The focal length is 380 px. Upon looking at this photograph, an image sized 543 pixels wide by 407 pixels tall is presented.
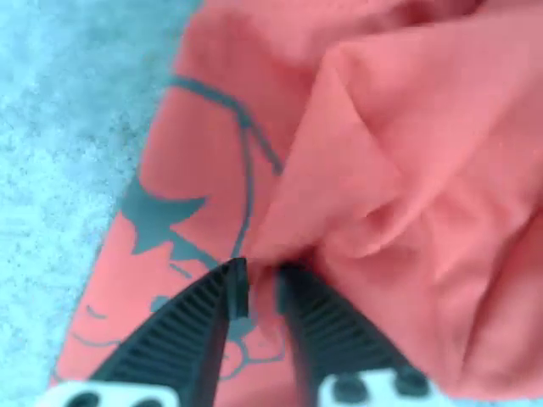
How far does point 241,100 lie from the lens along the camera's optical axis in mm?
136

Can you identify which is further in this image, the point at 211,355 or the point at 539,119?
the point at 539,119

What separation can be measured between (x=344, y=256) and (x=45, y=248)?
12.1 centimetres

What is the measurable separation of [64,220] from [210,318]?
0.089 metres

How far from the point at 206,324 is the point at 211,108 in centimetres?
7.6

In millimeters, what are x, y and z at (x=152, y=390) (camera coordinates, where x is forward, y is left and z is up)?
(76, 23, -37)

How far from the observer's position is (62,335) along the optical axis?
6.59 inches

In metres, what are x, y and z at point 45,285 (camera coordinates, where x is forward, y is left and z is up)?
(0.162, 0.095, -0.034)

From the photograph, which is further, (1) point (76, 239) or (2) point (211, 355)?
(1) point (76, 239)

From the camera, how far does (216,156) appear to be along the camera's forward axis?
0.141 metres

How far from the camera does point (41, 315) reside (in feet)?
0.543

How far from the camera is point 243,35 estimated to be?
0.131 m

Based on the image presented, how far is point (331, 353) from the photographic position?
8.7 centimetres

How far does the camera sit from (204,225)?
14.7 centimetres

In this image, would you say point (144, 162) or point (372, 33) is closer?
point (372, 33)

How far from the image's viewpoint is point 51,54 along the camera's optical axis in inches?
5.46
